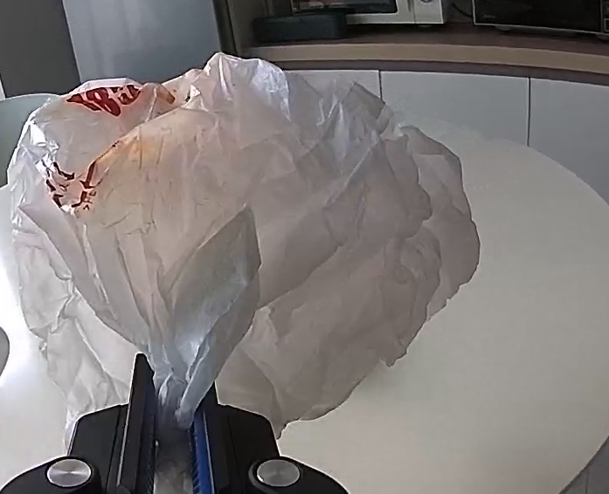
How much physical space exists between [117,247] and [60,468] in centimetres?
4.9

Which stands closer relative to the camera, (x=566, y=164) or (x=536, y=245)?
(x=536, y=245)

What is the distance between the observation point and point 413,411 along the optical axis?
0.291m

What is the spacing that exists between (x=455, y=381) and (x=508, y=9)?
4.153 feet

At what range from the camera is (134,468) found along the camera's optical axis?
0.256 ft

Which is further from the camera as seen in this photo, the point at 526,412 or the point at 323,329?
the point at 526,412

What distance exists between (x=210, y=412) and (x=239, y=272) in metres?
0.028

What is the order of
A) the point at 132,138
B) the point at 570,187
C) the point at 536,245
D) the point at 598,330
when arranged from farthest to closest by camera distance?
the point at 570,187 > the point at 536,245 > the point at 598,330 > the point at 132,138

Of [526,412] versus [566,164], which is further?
[566,164]

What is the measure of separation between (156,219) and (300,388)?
48 mm

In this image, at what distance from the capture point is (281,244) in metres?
0.112

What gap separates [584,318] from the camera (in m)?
0.346

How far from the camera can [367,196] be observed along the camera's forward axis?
12.1cm

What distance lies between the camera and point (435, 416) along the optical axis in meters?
0.287

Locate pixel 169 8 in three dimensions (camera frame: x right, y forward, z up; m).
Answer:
(-0.342, 1.333, 0.654)

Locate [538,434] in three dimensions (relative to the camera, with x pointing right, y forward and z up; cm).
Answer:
(13.5, 26.6, -10.0)

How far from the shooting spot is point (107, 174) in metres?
0.110

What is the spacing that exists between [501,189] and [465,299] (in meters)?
0.203

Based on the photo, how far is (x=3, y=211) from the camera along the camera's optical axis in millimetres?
606

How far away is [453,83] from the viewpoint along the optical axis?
127.5 centimetres

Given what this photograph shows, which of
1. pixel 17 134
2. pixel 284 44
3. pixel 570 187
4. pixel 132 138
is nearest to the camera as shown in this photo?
pixel 132 138

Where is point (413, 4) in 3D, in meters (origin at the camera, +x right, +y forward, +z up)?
(0.326, 1.345, 0.643)

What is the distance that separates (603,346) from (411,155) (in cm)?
27.5
